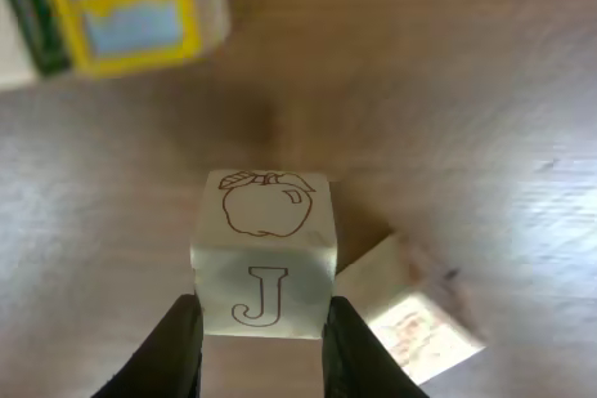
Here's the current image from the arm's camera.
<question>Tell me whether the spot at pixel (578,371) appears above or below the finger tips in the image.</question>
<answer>below</answer>
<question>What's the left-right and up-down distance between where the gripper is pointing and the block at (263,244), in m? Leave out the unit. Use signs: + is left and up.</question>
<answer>[-0.001, 0.023]</answer>
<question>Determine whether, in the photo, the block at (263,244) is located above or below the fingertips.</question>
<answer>above</answer>
